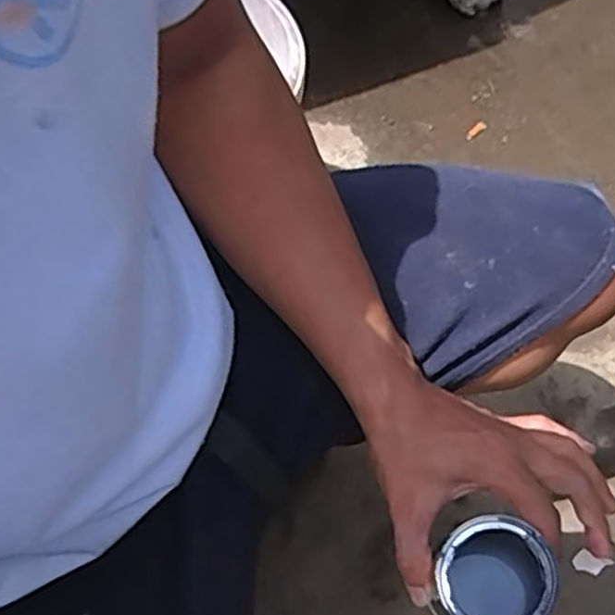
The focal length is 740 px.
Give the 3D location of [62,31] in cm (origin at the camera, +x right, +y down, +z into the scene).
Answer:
(-8.3, -9.2, 27.8)

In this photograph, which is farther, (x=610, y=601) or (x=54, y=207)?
(x=610, y=601)

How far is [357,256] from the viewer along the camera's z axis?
469 mm

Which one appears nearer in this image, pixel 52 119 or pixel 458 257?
pixel 52 119

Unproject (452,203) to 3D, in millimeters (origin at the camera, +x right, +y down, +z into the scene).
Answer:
(103, -70, 521)

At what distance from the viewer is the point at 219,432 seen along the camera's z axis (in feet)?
1.53

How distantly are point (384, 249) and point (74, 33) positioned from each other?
27.5 centimetres

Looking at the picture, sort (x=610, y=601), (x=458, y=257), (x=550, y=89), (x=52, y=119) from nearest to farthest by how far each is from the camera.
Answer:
1. (x=52, y=119)
2. (x=458, y=257)
3. (x=610, y=601)
4. (x=550, y=89)

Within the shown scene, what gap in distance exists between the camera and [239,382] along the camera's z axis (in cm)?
48.5

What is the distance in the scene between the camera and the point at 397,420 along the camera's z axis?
0.46 m

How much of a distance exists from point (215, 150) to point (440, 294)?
176 millimetres

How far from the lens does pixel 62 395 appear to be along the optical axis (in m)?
0.31

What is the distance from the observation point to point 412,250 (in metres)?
0.51

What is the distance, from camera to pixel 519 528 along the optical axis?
42.6 cm

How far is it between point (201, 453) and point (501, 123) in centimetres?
84.8

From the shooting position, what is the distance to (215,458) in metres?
0.46

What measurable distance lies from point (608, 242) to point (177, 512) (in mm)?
344

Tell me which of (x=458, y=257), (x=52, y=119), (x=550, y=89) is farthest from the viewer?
(x=550, y=89)

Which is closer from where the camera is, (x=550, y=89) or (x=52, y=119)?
(x=52, y=119)

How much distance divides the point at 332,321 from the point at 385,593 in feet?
1.35

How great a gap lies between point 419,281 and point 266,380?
0.12 meters

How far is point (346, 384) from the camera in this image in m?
0.47

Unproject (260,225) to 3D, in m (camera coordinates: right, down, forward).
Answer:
(-0.026, -0.046, 0.457)
